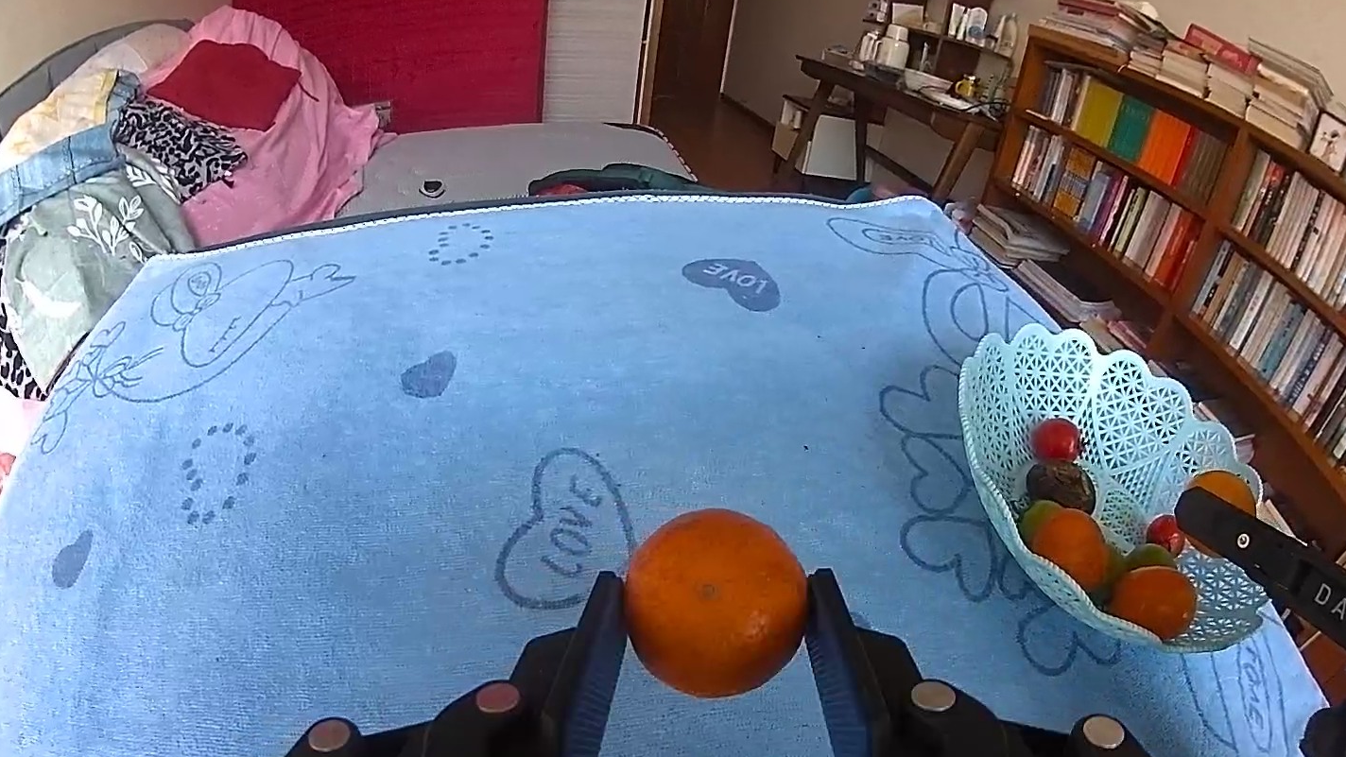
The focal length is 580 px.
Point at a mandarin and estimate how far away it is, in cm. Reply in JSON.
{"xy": [713, 583], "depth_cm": 10.6}
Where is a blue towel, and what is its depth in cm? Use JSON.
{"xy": [314, 481], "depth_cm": 22.0}
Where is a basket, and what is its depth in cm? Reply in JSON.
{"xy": [1144, 438], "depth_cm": 29.8}
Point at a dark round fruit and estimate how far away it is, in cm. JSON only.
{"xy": [1049, 481], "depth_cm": 26.0}
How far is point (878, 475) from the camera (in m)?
0.283
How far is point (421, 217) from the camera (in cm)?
42.5
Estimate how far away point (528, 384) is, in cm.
29.0
